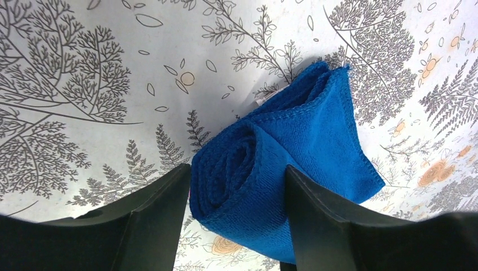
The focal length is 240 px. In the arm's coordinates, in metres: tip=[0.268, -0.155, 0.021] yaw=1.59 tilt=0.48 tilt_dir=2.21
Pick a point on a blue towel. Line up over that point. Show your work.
Blue towel: at (297, 132)
Spot straight below the gripper: (235, 169)
Error right in the image: about 0.040 m
Error up in the image: about 0.018 m
Image right, in the arm's axes = (cos(yaw), sin(yaw)) = (cos(1.59), sin(1.59)) = (-0.019, 1.000)
Image up, in the arm's axes = (-sin(yaw), cos(yaw)) = (-1.000, -0.019)
Move = error right * image right + error up * image up = 0.040 * (-0.019, 1.000) + 0.018 * (-1.000, -0.019) = (-0.019, 0.040) m
Target = tip + move = (0.268, -0.155) + (-0.019, 0.040) = (0.249, -0.115) m
Distance to move = sqrt((-0.019)^2 + 0.040^2) = 0.044 m
Lined up already (within 0.02 m)? 0.044 >= 0.02, so no
